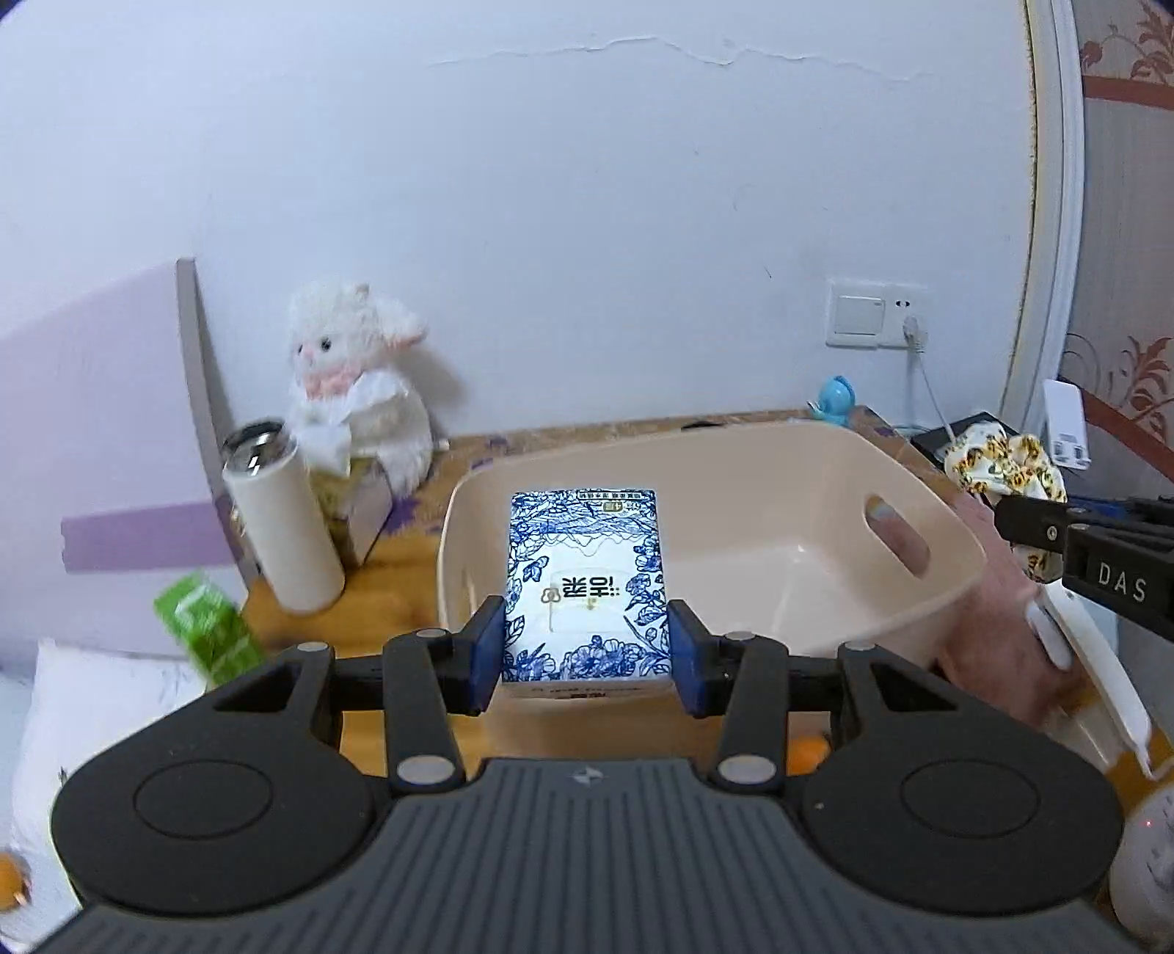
**Question:** In the real world, how wide is the blue-and-white floral tissue pack seen at column 585, row 577?
**Answer:** roughly 4.3 cm

**Question:** Quick one: depth of the beige bin seen at column 768, row 544?
**Answer:** roughly 44.5 cm

**Question:** what is distance between the blue-and-white floral tissue pack seen at column 585, row 577 and the beige bin seen at column 768, row 544
**Answer:** roughly 33.4 cm

